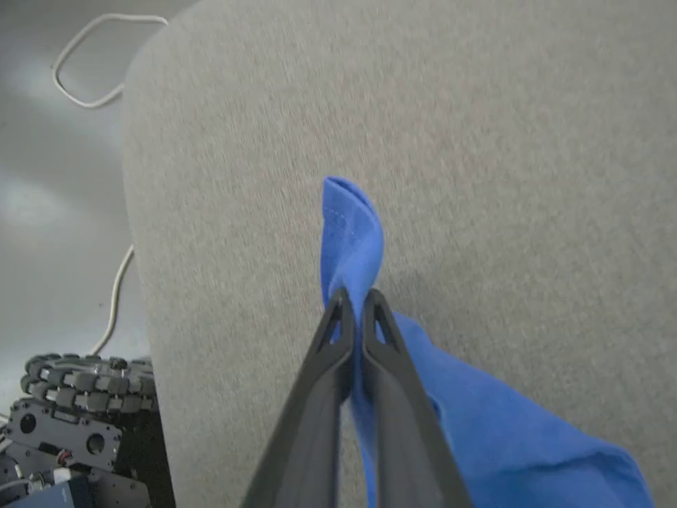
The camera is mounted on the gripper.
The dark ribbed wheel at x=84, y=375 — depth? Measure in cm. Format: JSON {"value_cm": 40.5}
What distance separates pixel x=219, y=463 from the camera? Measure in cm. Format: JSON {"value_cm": 19.9}
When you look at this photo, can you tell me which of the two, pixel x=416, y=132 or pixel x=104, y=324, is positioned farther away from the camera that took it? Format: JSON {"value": "pixel x=104, y=324"}
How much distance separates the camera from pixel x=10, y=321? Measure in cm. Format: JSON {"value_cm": 65.8}
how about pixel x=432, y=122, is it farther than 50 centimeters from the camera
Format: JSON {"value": false}
